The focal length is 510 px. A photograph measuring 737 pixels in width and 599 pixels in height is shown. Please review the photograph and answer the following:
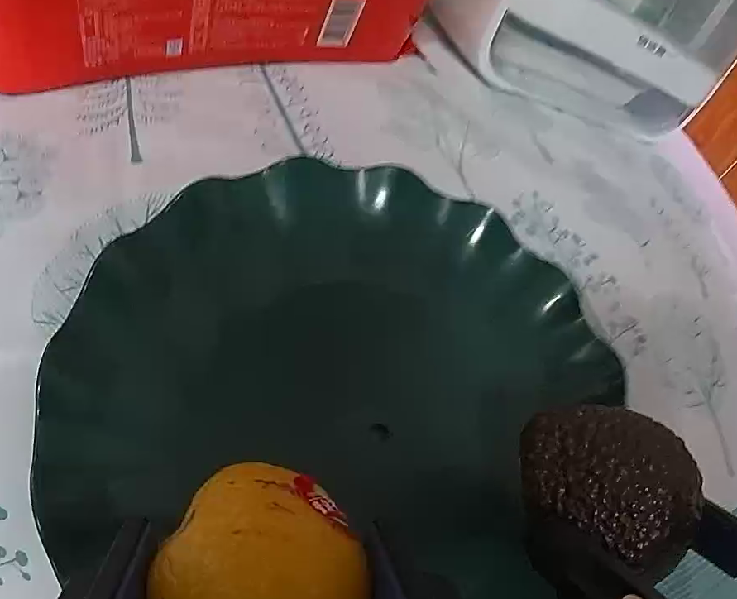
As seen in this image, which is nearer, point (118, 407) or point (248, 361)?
point (118, 407)

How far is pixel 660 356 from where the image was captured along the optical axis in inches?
10.94

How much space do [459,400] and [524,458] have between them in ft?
0.159

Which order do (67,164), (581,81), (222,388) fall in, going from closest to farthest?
(222,388) < (67,164) < (581,81)

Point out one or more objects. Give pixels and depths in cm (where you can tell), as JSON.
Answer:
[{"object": "red sticker", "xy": [321, 501], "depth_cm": 10.4}, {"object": "white appliance", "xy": [637, 0]}, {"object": "dark green scalloped plate", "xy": [339, 306], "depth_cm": 20.6}]

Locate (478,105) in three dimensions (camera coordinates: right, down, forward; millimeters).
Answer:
(84, -142, 347)

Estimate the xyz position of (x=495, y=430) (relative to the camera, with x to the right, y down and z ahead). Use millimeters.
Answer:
(53, 51, 200)

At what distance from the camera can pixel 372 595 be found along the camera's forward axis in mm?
99

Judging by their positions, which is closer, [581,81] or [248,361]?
[248,361]

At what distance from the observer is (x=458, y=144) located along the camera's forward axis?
310mm

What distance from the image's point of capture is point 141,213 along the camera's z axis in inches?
8.30

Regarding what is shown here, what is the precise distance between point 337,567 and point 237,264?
131mm

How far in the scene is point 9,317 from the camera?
0.545ft

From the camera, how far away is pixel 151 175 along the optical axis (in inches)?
8.84

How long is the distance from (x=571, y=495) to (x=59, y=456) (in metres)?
0.158

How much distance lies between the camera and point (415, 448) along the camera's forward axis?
185mm

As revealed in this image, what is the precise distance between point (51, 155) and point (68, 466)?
0.168 m

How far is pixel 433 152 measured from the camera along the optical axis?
0.296 metres
